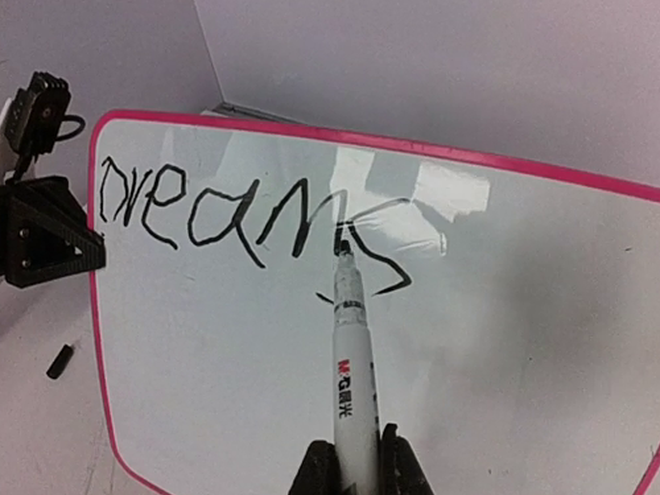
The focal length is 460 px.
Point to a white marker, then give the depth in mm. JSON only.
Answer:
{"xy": [350, 362], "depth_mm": 102}

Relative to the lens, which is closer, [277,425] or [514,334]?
[514,334]

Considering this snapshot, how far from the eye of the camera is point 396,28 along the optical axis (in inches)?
19.03

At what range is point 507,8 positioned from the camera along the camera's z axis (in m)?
0.38

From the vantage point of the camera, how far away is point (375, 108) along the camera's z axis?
1.974 ft

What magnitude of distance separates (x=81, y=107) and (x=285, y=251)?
565 millimetres

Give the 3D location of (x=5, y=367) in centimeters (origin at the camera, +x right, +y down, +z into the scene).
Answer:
(-39.5, 14.8, 44.6)

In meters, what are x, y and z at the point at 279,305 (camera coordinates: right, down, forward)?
(-0.025, 0.029, 0.222)

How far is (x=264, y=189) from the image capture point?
0.696 feet

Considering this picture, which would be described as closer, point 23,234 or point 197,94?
point 23,234

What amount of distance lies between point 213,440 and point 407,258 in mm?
174

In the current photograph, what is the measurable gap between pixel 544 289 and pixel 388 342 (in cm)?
7.3

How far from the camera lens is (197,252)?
0.775 feet

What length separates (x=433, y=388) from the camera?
199mm

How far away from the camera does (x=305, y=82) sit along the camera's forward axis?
0.65 meters

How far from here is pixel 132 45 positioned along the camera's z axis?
24.63 inches

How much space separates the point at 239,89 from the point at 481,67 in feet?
1.55

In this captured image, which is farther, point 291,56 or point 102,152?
point 291,56
